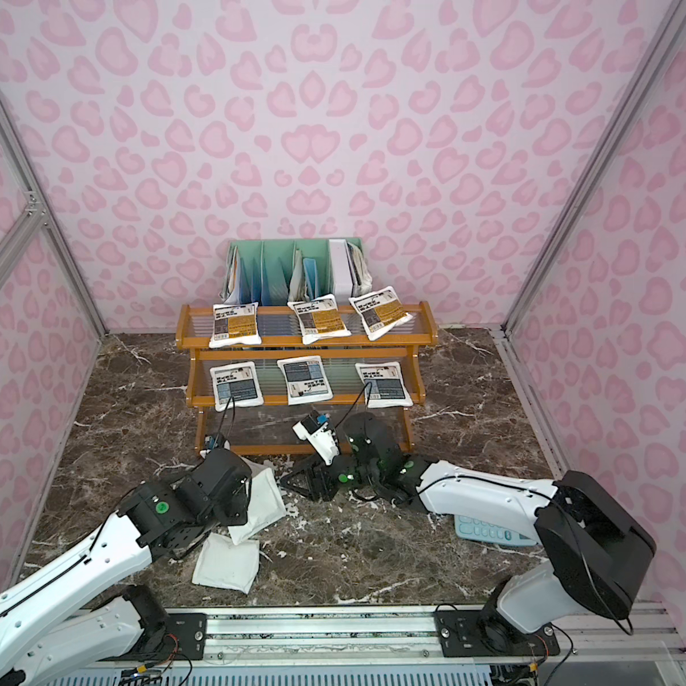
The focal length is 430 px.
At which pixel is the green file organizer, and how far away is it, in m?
(272, 271), 1.106 m
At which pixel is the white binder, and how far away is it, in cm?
(338, 252), 103.8 cm
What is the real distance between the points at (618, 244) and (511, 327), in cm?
39.6
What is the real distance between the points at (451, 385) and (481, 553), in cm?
42.4
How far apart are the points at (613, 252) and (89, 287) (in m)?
1.243
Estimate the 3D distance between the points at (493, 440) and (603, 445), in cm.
21.6
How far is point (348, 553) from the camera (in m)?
0.845
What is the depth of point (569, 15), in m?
0.731
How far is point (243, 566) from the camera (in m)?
0.824
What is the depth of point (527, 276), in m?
1.139
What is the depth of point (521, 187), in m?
0.959
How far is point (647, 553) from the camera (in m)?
0.462
